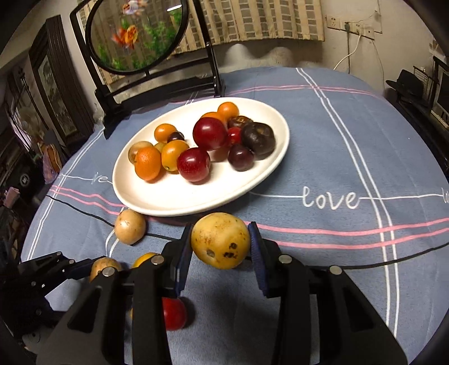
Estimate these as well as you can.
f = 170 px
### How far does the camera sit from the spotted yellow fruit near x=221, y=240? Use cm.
9.6

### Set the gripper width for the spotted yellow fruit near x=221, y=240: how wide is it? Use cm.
3.9

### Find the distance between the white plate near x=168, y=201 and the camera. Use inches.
7.8

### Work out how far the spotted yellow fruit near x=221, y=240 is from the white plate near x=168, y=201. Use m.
0.119

